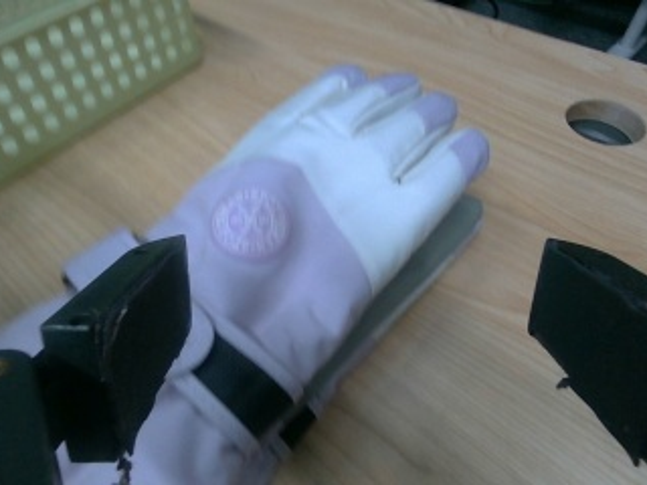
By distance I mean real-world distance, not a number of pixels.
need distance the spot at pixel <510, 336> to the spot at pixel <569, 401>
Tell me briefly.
approx 35 mm

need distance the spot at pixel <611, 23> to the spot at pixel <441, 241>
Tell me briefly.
approx 1758 mm

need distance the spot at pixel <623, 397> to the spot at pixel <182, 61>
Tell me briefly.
approx 367 mm

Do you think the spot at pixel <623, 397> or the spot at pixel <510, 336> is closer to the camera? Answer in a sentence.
The spot at pixel <623, 397> is nearer.

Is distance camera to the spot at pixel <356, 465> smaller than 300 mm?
Yes.

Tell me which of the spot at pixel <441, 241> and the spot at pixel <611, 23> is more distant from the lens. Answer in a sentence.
The farther one is the spot at pixel <611, 23>.

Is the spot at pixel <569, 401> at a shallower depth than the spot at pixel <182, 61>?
Yes.

